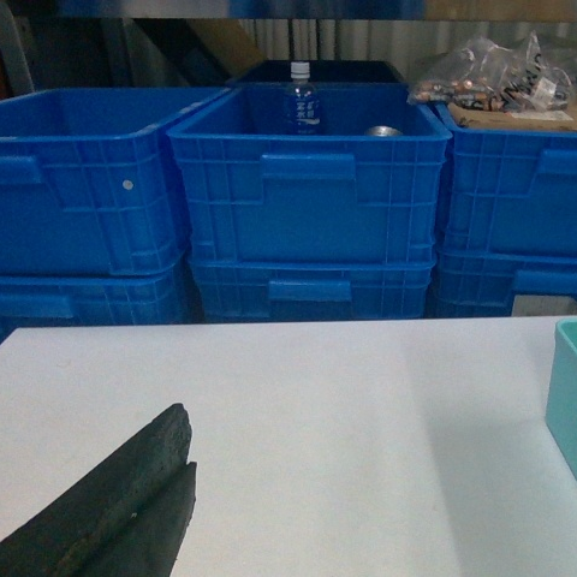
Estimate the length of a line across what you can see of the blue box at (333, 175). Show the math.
Actual size: about 29.1 cm
Endpoints: (184, 175), (438, 175)
Apparent size = 438 - 184 = 254 px
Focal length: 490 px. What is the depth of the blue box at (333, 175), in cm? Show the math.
Distance = focal length * actual size / apparent size = 490 * 29.1 / 254 = 56.1 cm
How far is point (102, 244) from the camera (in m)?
0.552
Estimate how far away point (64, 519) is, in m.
0.068
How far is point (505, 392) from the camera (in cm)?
48.4
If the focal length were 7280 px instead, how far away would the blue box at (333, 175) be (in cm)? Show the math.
Distance = focal length * actual size / apparent size = 7280 * 29.1 / 254 = 834.0 cm
